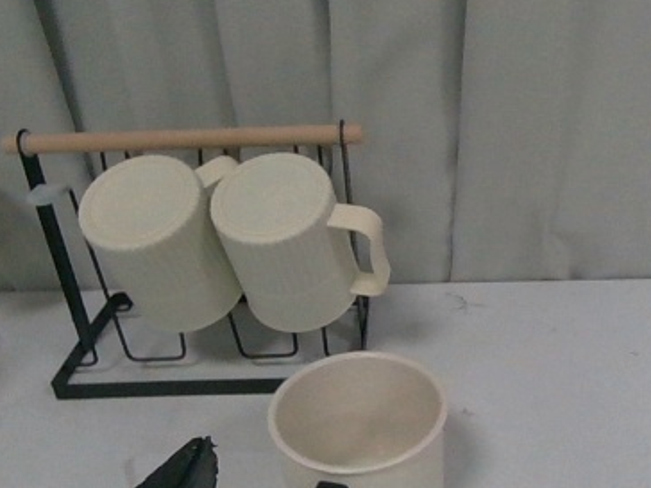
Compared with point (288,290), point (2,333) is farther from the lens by 18.5 cm.
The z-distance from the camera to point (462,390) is 50.9 cm.
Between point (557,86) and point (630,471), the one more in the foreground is point (630,471).
